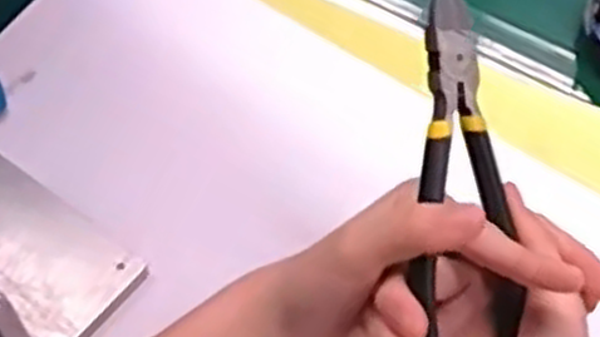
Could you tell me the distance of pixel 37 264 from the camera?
0.491 metres

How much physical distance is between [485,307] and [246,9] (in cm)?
30.8

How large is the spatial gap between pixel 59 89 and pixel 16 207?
3.71 inches

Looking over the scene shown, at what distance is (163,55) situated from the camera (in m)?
0.604

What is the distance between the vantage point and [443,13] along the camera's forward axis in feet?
1.205

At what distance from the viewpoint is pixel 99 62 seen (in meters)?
0.585

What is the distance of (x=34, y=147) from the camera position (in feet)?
1.809

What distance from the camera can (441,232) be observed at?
35.6 centimetres

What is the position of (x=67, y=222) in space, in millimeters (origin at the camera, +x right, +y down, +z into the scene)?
(-119, 28, 499)

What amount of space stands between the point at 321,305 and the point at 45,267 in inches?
6.49

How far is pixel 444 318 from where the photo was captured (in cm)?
40.2

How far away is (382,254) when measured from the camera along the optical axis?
1.218 feet

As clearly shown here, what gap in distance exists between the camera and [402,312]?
36.4 cm

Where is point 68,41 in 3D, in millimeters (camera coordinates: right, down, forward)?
(-138, -76, 580)

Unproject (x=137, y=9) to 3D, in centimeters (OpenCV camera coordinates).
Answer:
(-10.1, -9.9, 60.4)

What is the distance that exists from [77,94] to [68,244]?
0.382 feet
